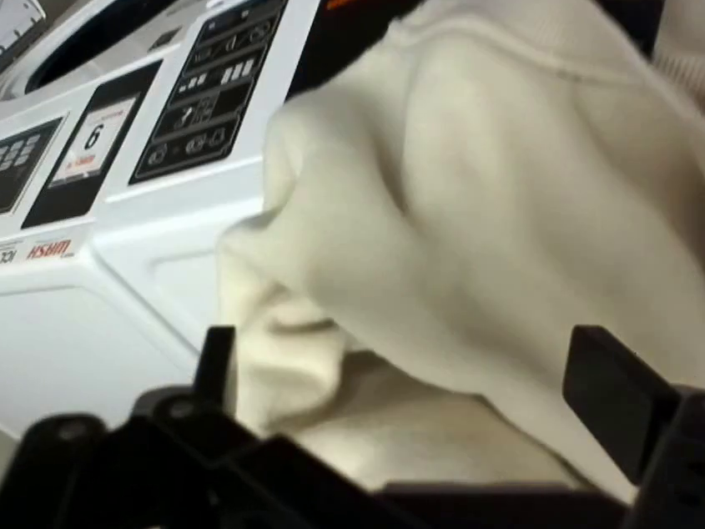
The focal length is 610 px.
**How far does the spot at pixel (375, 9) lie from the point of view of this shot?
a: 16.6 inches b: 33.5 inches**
a

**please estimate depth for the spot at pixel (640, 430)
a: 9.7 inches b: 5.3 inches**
b

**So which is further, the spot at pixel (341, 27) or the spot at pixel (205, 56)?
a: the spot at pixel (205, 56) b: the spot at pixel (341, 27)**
a

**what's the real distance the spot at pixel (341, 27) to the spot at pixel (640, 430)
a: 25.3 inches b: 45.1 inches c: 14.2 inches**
c

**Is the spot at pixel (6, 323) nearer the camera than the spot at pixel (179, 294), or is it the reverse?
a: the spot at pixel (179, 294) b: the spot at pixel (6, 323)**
a

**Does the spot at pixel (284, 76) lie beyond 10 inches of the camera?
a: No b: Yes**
b

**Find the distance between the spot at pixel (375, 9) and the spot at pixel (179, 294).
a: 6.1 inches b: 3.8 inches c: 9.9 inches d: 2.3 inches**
c

